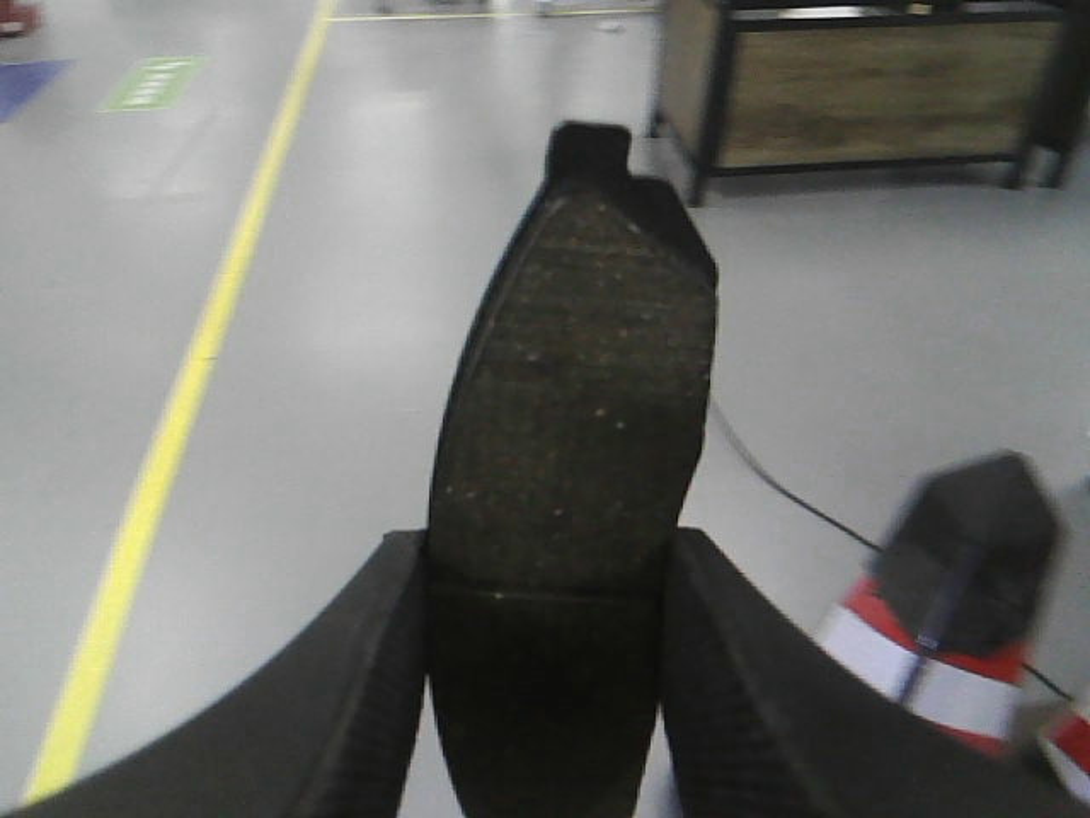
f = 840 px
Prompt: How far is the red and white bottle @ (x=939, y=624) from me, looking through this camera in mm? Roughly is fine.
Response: 717 millimeters

